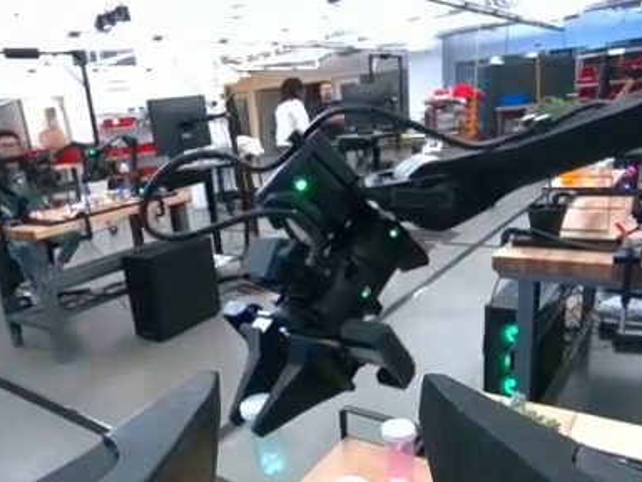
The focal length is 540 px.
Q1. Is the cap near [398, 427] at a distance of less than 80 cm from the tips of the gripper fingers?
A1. yep

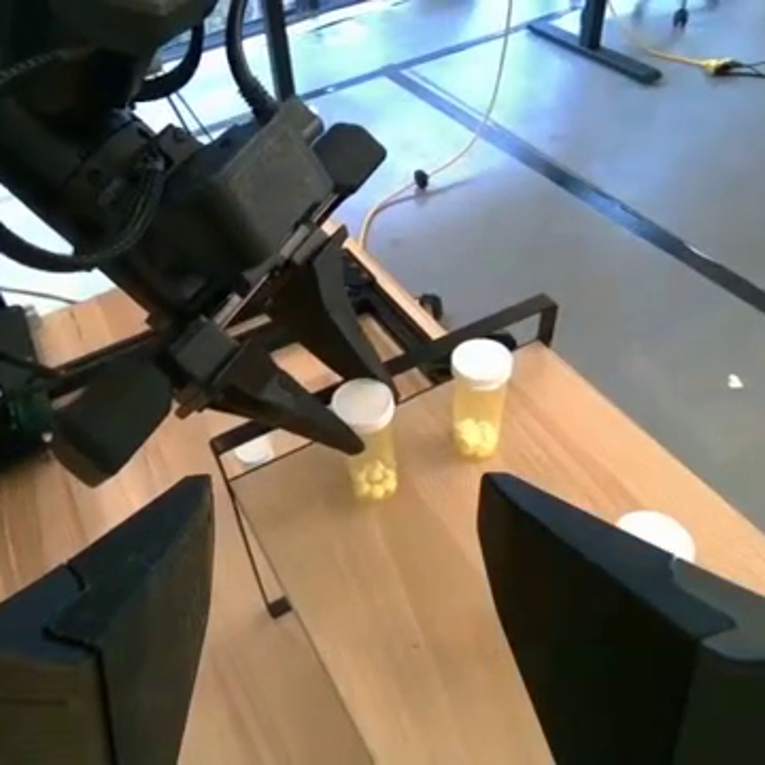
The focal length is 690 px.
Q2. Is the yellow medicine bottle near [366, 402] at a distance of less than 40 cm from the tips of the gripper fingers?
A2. yep

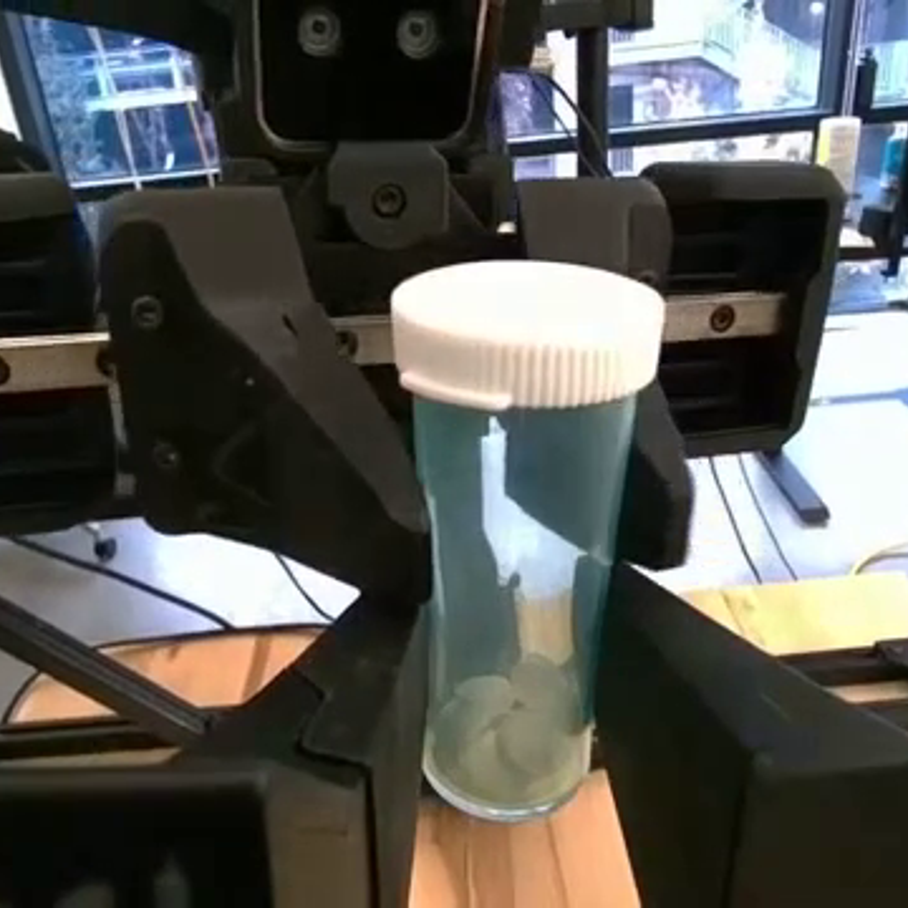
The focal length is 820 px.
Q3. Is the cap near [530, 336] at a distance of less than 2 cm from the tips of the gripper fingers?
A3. nope

